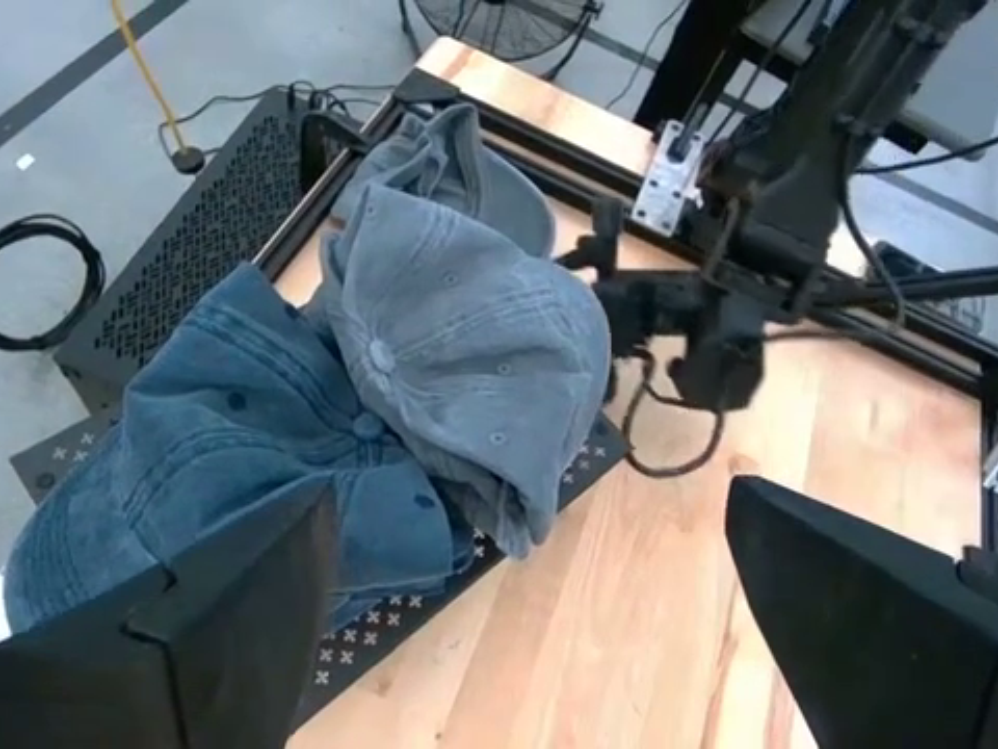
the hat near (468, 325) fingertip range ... 24.2 centimetres
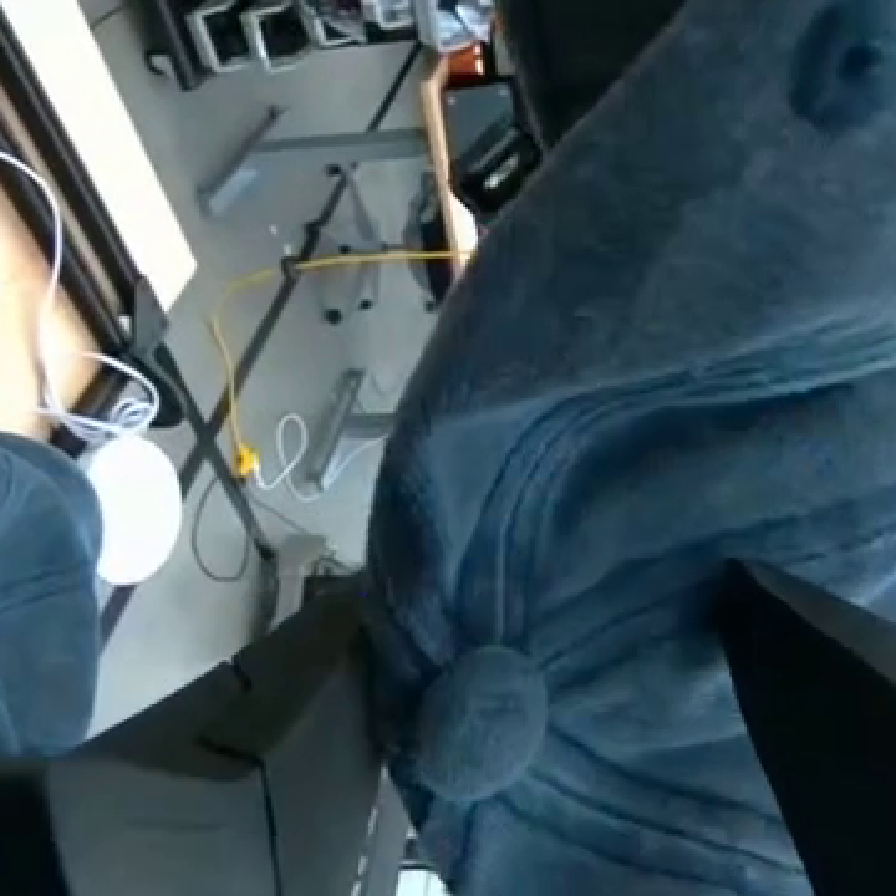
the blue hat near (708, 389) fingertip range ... 3.4 centimetres
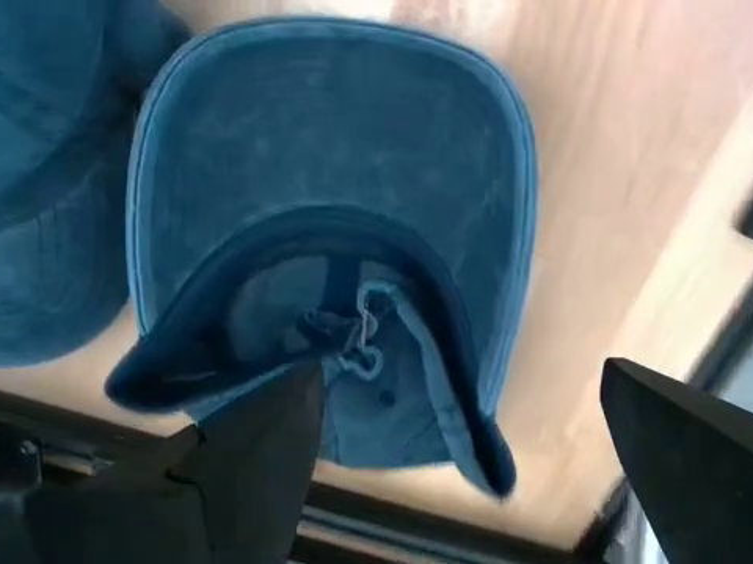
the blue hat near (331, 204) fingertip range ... 12.1 centimetres
